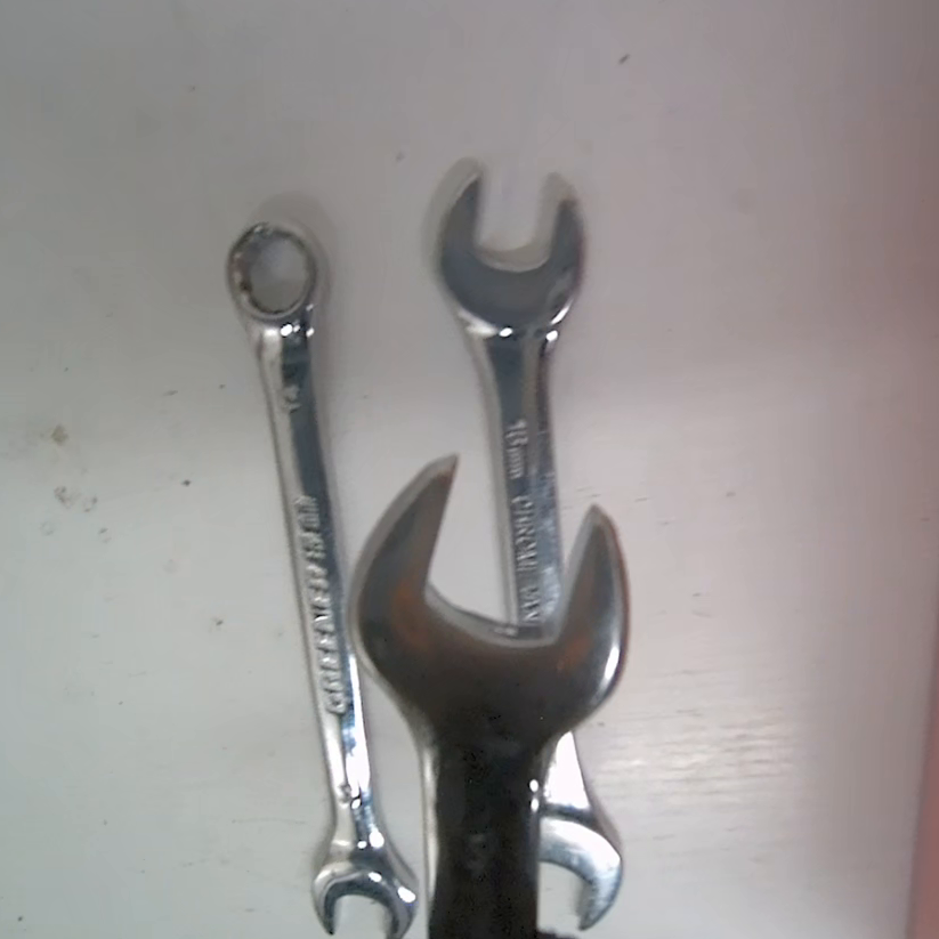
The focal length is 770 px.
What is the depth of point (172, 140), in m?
0.176
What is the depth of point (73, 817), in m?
0.224
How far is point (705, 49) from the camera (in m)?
0.154
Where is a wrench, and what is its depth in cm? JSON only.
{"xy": [359, 866], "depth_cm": 21.2}
